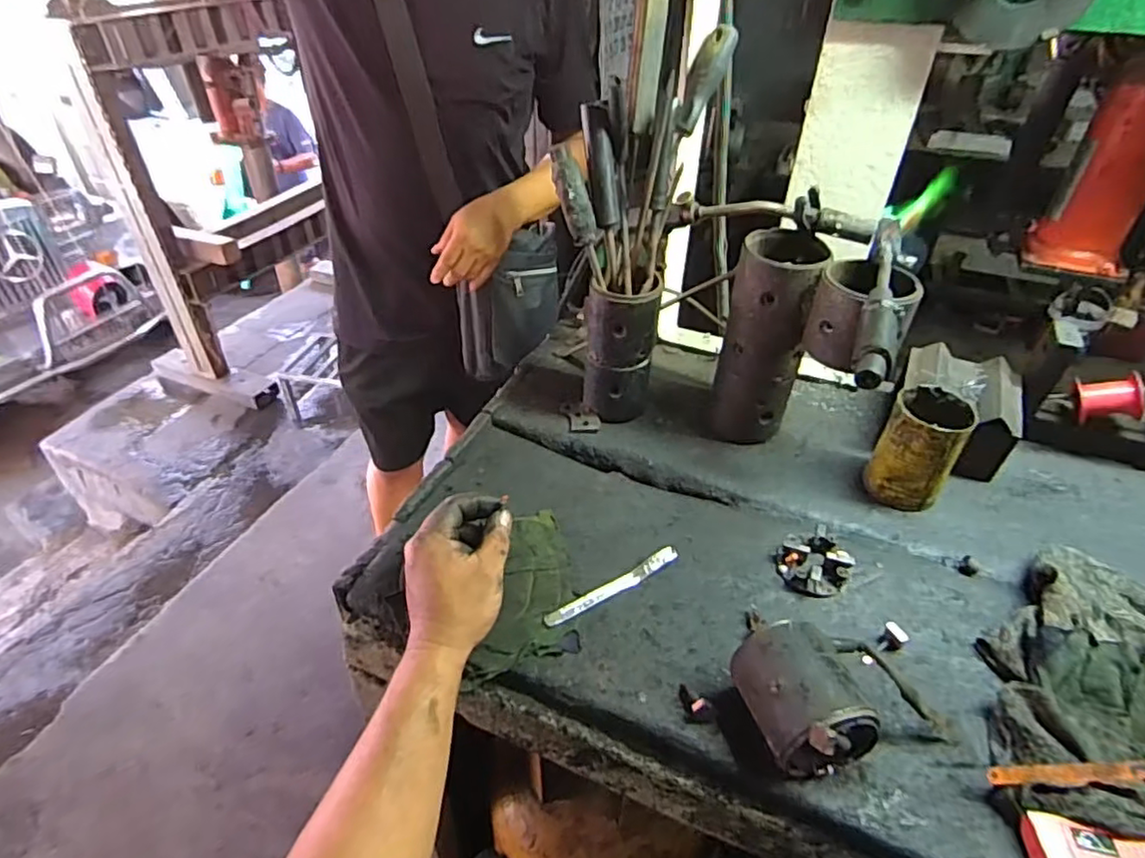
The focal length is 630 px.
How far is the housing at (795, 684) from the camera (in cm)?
48.0
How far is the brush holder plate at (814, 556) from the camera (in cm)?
61.9
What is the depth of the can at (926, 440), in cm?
66.6
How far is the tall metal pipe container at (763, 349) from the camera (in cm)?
70.7
